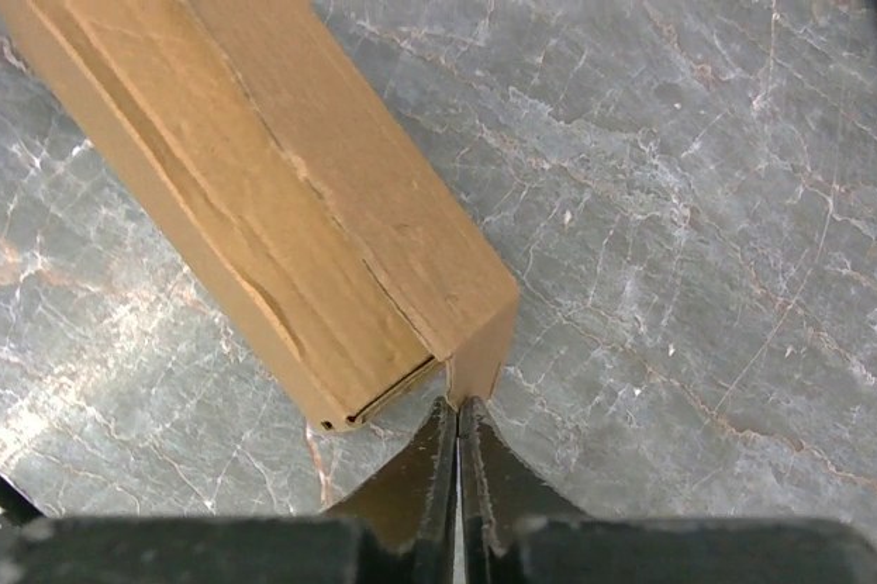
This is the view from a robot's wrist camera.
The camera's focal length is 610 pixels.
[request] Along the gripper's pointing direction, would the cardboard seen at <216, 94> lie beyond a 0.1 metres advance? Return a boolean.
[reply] false
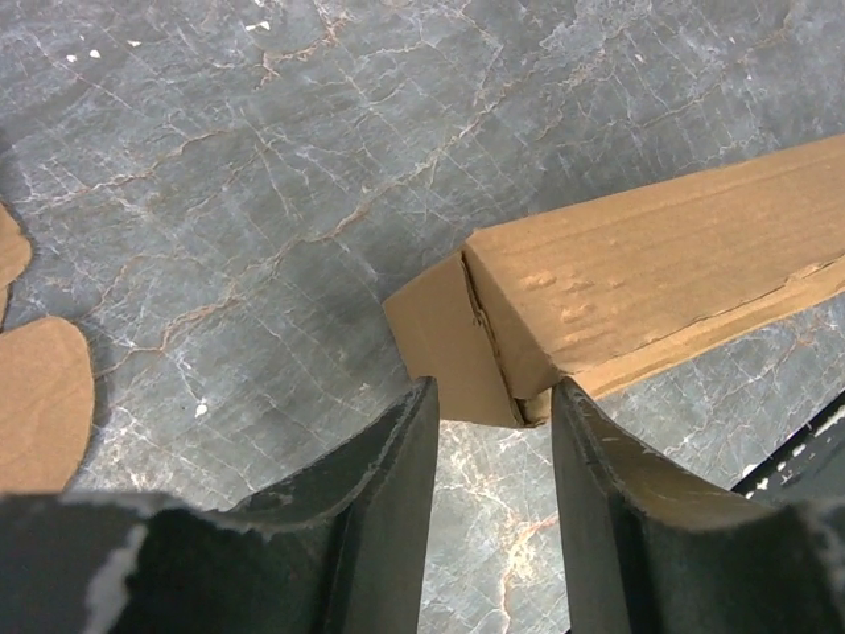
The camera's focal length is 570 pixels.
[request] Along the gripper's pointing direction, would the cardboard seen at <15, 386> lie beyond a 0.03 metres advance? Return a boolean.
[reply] false
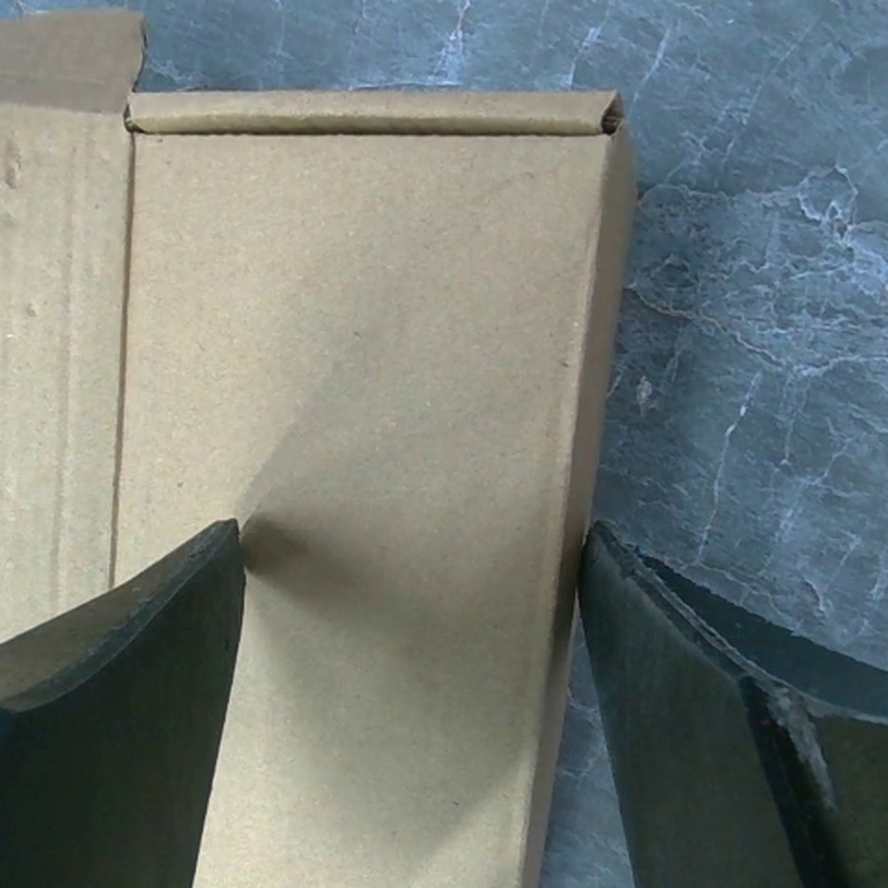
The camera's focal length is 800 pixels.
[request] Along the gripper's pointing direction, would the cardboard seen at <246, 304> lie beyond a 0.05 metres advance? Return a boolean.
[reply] false
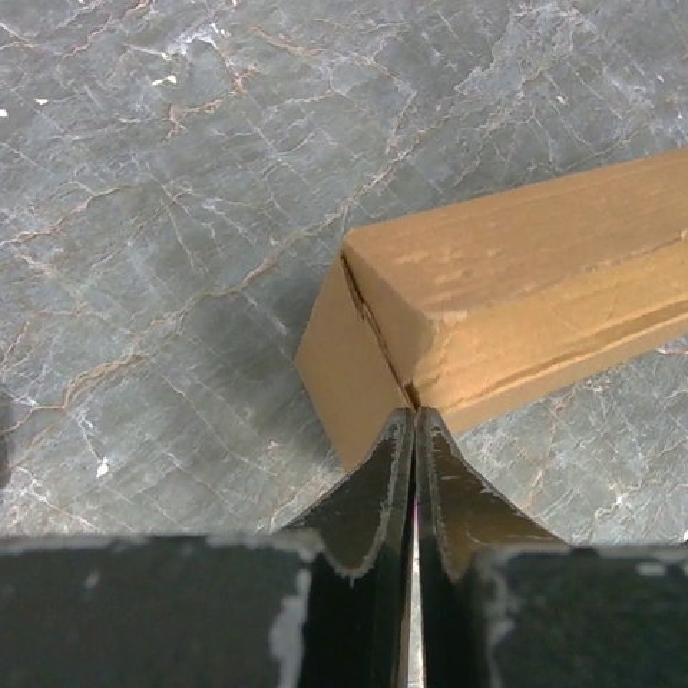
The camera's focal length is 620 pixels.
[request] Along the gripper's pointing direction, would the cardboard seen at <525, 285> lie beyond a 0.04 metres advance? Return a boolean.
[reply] false
